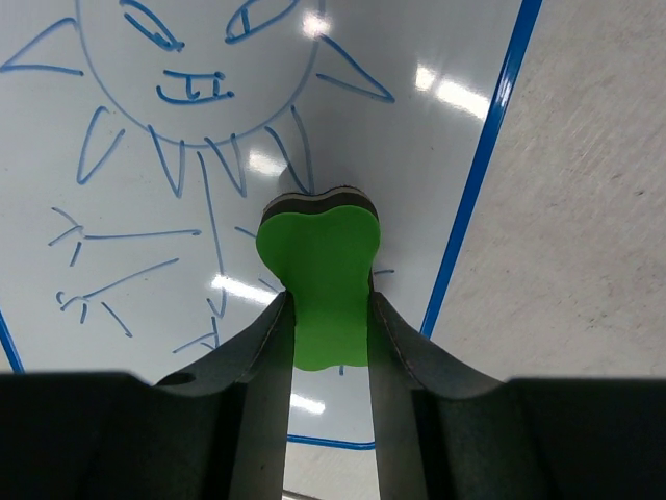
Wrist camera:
<question>From where this photo was taken, how far away is the whiteboard at pixel (125, 146) in inches? Digits only.</question>
<answer>5.9</answer>
<question>From where this photo was taken, how far away is the green block at pixel (321, 258) in inches? Digits only.</question>
<answer>5.1</answer>
<question>From where this photo was taken, how far away is the surface at (196, 165) in inches? Digits only.</question>
<answer>6.0</answer>
<question>From where this photo was taken, how far away is the surface at (433, 77) in inches? Digits only.</question>
<answer>5.2</answer>
<question>From where this photo was taken, how far away is the surface at (7, 178) in inches? Digits only.</question>
<answer>6.3</answer>
<question>From where this photo was taken, how far away is the surface at (424, 222) in inches? Digits only.</question>
<answer>6.3</answer>
